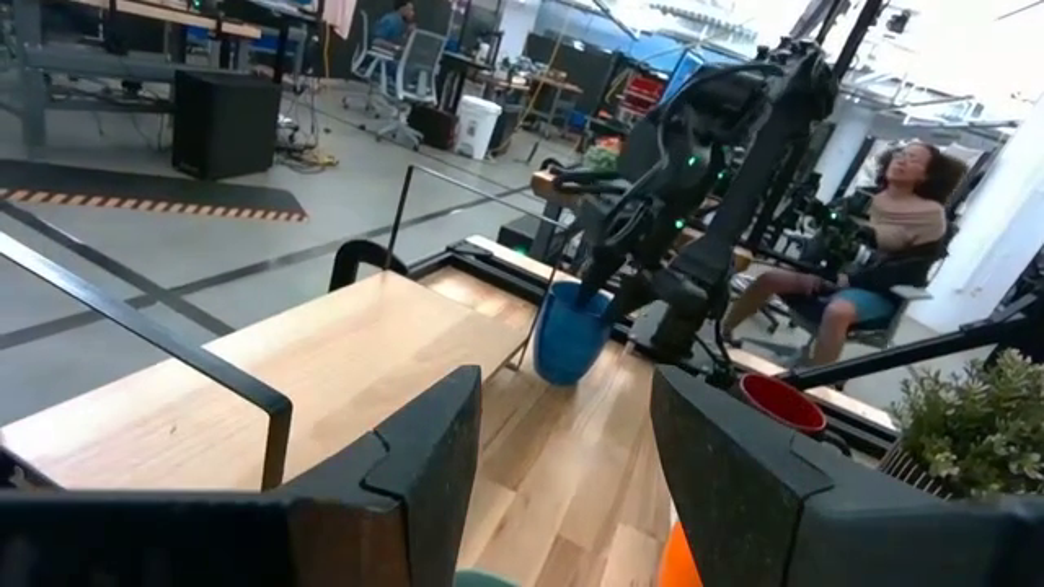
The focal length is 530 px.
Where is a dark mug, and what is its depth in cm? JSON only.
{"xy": [806, 413], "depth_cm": 51.2}
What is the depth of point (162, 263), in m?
2.22
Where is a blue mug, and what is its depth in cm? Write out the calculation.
Pixel: (571, 335)
Opposite edges: (538, 322), (601, 348)
Apparent span = sqrt((601 - 538)**2 + (348 - 322)**2) = 68 px
Physical span ~ 7.8 cm
Depth = focal length * physical span / apparent span = 530 * 7.8 / 68 = 60.8 cm
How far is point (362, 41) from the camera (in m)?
4.72
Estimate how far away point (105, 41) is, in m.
3.18
